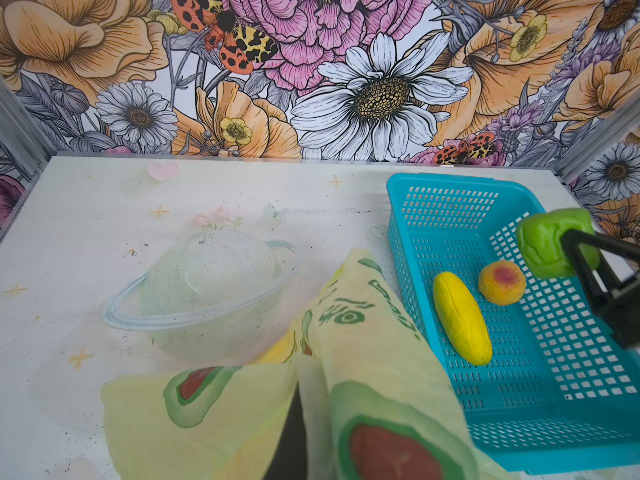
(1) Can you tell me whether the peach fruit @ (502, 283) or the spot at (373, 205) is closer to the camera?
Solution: peach fruit @ (502, 283)
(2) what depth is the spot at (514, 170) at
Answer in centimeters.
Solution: 66.8
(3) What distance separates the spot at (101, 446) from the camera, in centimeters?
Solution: 29.0
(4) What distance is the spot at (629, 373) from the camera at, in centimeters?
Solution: 32.8
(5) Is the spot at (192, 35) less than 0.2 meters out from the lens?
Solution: No
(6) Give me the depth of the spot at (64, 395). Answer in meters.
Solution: 0.307
